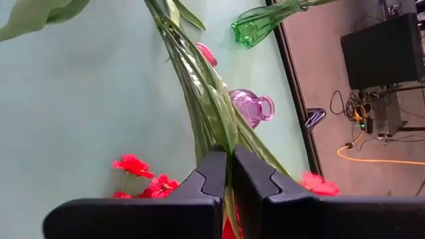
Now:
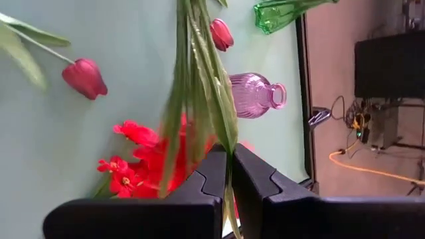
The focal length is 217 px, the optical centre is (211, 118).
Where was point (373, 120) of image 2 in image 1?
[374, 109]
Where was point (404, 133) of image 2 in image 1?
[408, 117]
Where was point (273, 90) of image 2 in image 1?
[260, 103]
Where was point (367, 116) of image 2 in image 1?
[367, 106]
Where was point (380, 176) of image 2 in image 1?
[394, 164]
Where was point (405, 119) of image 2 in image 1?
[405, 102]
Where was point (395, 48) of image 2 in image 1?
[380, 36]
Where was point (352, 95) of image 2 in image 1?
[347, 88]
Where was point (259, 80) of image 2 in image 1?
[246, 95]
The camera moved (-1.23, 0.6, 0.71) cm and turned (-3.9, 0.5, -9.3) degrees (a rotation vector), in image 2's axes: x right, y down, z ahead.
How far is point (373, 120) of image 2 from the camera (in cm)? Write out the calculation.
Same point in image 1: (374, 109)
Lens distortion: small
With the camera's turn undone = (374, 109) rotated by (3.9, -0.5, 9.3) degrees = (372, 121)
Parallax in x = 372 - 373 = -1 px, too small to triangulate
Estimated depth ≈ 286.6 cm
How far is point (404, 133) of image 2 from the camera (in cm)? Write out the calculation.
Same point in image 1: (408, 117)
Lens distortion: small
With the camera's turn undone = (408, 117) rotated by (3.9, -0.5, 9.3) degrees = (403, 134)
Parallax in x = 403 - 404 = -1 px, too small to triangulate
Estimated depth ≈ 312.6 cm
